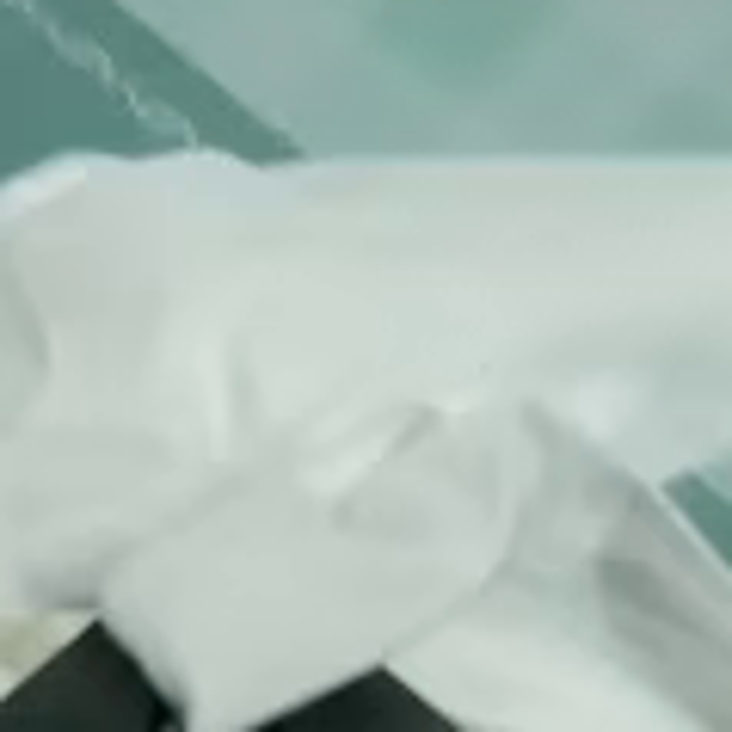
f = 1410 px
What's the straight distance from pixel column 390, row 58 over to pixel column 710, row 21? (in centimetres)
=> 8.6 centimeters.
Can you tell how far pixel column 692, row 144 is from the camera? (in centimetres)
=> 39.0 centimeters.
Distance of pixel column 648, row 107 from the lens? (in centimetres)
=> 39.3 centimeters.
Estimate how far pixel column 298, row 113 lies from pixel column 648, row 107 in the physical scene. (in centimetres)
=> 9.6 centimeters.
